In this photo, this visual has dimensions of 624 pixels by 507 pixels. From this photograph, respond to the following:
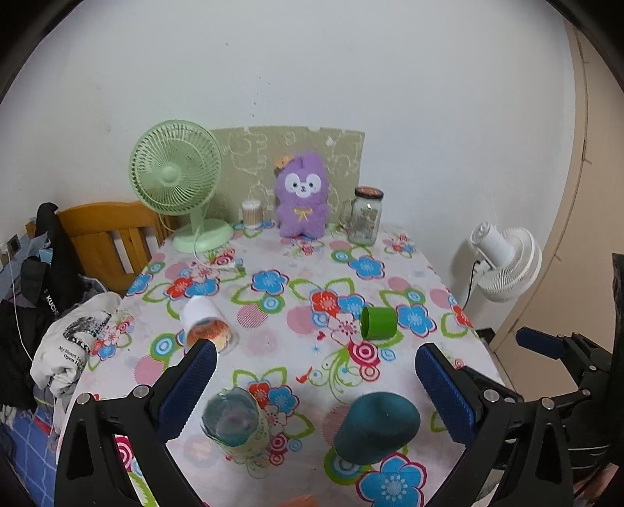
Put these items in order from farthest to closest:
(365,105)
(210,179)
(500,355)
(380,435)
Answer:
1. (500,355)
2. (365,105)
3. (210,179)
4. (380,435)

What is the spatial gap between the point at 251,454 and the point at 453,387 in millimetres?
229

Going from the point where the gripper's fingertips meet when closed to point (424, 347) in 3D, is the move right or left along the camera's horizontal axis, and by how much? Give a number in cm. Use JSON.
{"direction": "right", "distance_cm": 5.2}

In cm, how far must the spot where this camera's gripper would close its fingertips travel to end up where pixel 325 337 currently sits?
24.5

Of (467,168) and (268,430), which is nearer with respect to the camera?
(268,430)

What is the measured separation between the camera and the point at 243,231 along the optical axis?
0.65m

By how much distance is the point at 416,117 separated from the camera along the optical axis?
0.54 metres

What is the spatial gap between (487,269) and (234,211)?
856mm

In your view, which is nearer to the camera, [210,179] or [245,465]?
[245,465]

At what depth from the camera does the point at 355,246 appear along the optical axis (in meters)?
0.61

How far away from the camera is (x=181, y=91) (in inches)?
17.32

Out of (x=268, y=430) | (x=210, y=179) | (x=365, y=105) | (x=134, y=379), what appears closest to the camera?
(x=268, y=430)

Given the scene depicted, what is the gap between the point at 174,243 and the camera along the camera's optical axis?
564 mm

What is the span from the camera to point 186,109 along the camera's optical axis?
477 millimetres

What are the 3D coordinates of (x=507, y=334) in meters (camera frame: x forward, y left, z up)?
(1.046, -1.152, -0.373)

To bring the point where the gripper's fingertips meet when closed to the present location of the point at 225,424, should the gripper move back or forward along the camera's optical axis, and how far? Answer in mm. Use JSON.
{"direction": "forward", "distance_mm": 50}

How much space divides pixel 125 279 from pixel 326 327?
84.7 centimetres

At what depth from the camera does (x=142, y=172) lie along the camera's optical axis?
377 millimetres

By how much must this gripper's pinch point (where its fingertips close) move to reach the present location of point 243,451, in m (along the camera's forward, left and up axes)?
(0.049, 0.069, -0.141)

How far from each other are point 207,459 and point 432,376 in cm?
26.6

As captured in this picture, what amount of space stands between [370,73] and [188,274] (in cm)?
68.8

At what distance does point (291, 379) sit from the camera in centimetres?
30.1

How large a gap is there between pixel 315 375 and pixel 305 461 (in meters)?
0.12

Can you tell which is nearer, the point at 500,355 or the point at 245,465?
the point at 245,465

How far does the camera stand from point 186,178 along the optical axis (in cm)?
40.8

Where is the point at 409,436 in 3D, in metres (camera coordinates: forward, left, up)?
(0.149, -0.077, -0.133)

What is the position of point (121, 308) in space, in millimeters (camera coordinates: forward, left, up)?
(367, 391, -74)
